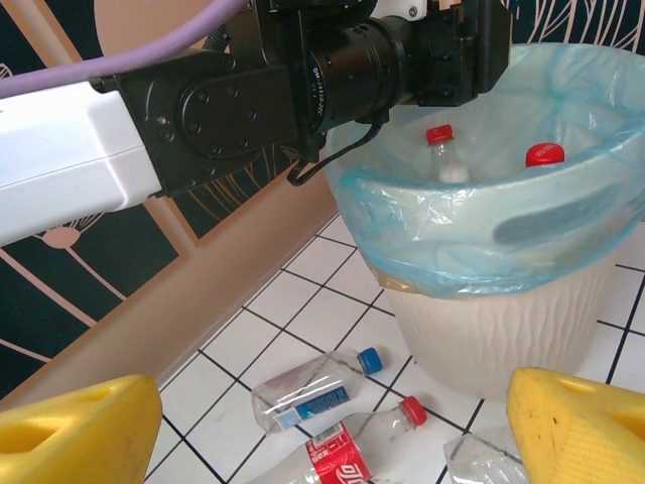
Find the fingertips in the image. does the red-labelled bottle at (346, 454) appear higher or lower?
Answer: The red-labelled bottle at (346, 454) is lower in the image.
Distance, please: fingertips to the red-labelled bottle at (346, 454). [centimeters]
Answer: That's about 34.0 cm.
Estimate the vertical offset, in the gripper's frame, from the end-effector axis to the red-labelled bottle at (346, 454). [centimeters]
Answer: It's 28.3 cm down.
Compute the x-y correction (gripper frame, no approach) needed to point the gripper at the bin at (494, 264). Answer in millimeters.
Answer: It's 117 mm to the right and 62 mm down.
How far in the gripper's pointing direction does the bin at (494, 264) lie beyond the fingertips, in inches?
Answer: Roughly 6.8 in ahead of the tips.
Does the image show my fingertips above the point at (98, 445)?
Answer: Yes.
